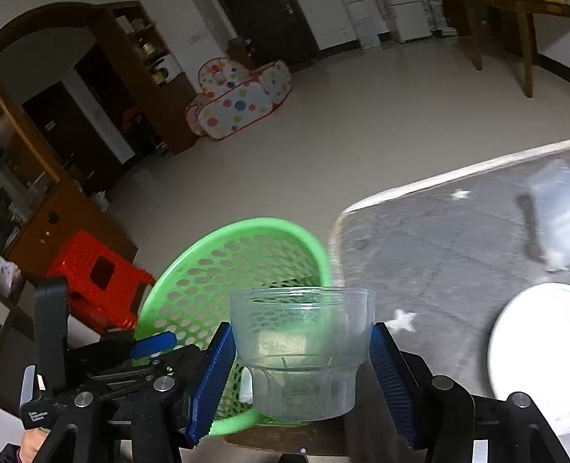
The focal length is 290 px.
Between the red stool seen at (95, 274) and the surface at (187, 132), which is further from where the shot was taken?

surface at (187, 132)

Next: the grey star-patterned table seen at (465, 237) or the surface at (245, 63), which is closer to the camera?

grey star-patterned table seen at (465, 237)

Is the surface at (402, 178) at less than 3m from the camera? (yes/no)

Yes

